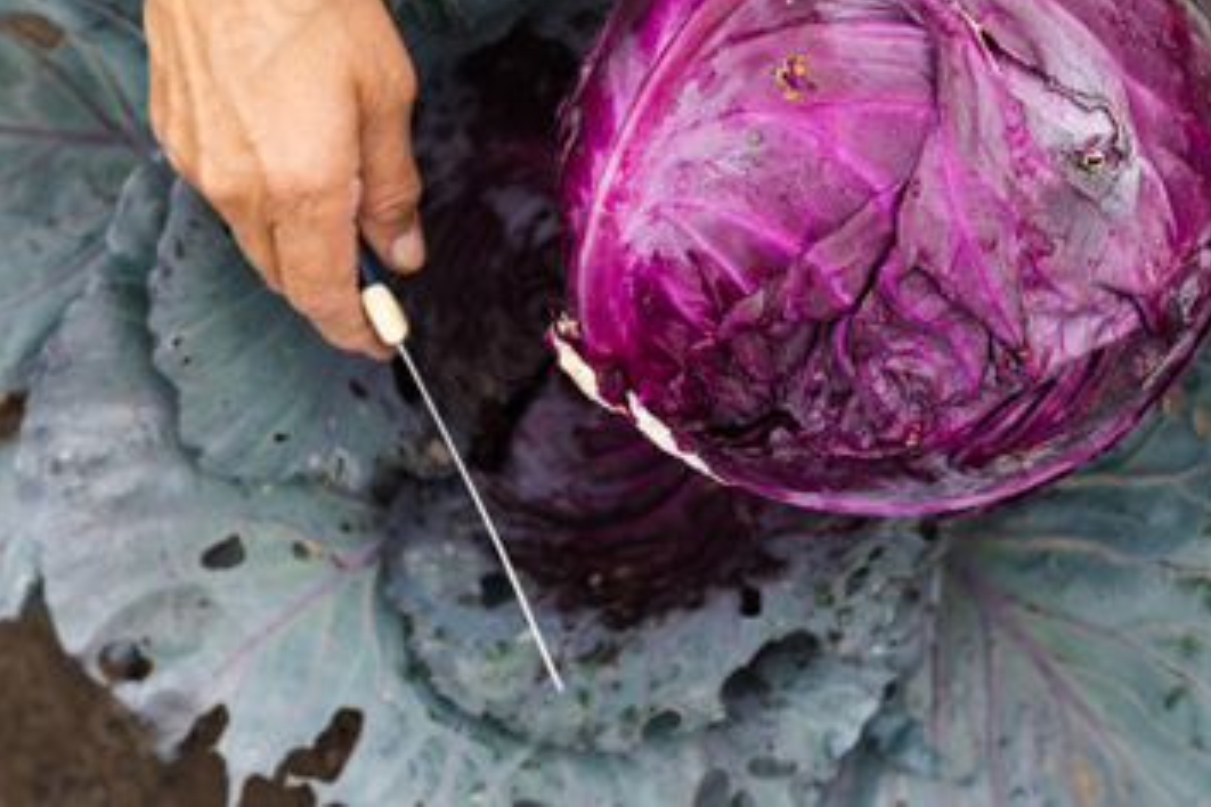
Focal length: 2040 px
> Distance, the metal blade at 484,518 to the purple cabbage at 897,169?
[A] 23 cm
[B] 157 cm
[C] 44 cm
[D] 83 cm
A
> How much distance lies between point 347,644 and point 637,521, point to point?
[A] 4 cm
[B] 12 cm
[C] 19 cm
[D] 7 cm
B
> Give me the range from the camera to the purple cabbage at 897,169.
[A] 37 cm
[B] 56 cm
B
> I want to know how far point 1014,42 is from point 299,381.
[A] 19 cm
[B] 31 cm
B
